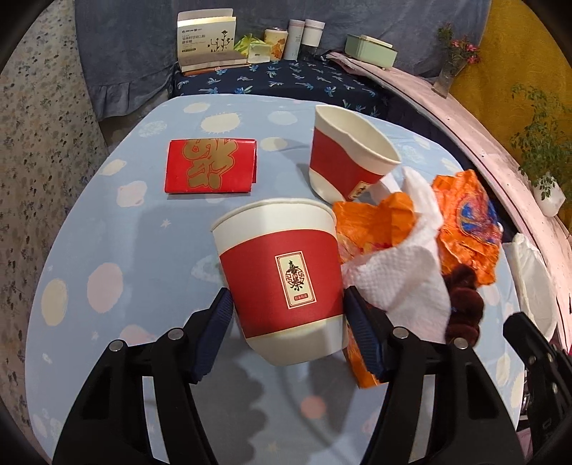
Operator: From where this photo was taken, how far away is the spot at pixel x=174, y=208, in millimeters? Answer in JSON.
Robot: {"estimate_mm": 200}
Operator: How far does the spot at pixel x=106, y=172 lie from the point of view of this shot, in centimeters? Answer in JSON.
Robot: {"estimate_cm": 22.0}
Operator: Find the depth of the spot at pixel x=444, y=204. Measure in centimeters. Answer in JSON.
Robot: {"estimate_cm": 18.3}
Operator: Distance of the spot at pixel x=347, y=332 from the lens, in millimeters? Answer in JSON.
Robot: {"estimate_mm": 114}
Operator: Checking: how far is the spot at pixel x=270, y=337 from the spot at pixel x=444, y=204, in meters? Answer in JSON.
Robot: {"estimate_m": 0.206}
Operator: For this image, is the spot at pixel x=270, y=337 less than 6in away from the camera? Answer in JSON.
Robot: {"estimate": true}
